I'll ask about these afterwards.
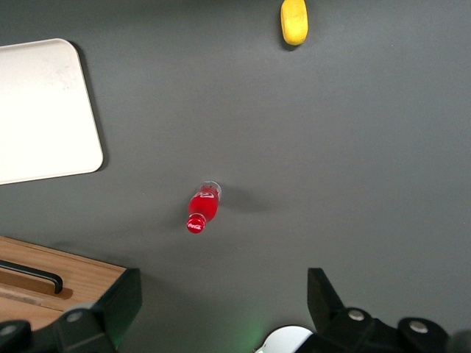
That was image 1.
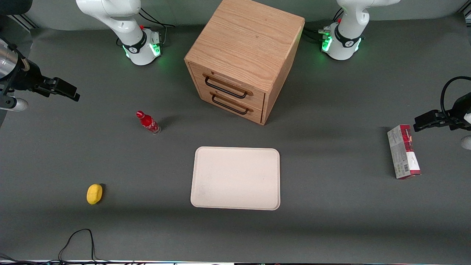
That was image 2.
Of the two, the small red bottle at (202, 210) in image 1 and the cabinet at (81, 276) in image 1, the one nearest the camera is the small red bottle.
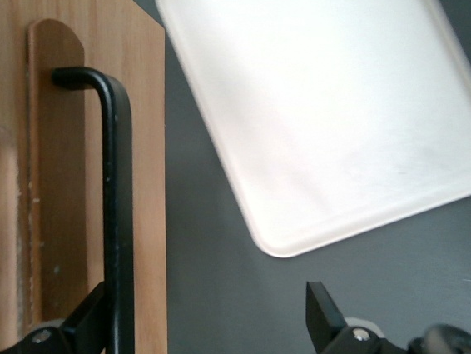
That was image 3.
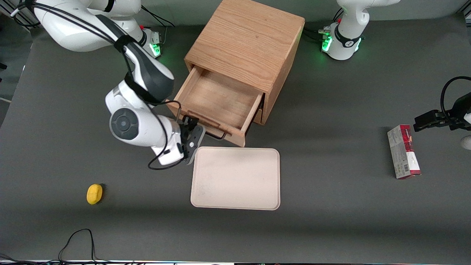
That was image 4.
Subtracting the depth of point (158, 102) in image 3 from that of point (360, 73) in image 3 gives 130 millimeters.
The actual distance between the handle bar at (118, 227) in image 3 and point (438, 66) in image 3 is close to 362 millimeters.
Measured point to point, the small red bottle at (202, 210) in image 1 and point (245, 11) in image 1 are 394 millimeters apart.
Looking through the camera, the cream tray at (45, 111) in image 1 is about 592 millimeters away.
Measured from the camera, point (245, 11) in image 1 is 549 millimeters away.
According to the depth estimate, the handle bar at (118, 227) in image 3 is 129 millimeters from the camera.
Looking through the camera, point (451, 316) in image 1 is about 711 millimeters away.
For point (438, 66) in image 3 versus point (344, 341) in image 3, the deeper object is point (438, 66) in image 3.
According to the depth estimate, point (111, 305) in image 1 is 110 millimeters from the camera.
